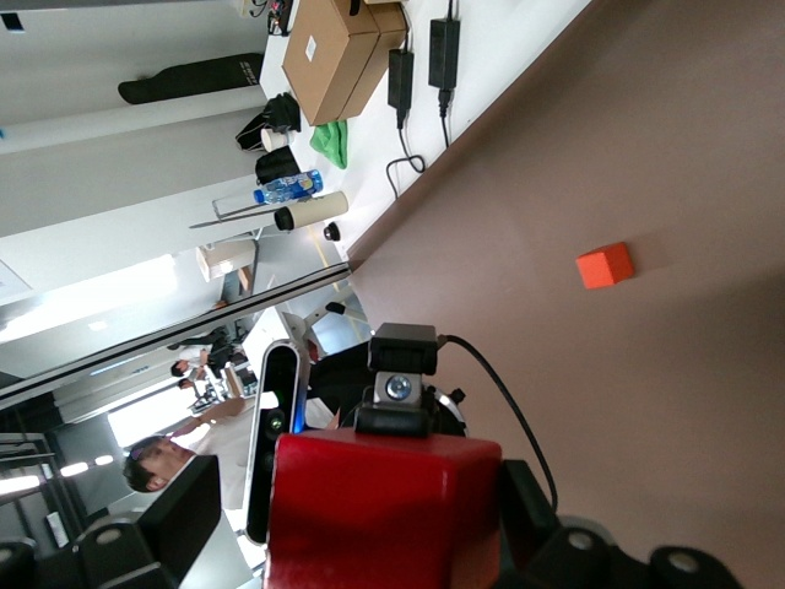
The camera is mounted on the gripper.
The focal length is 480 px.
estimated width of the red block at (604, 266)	6.8 centimeters
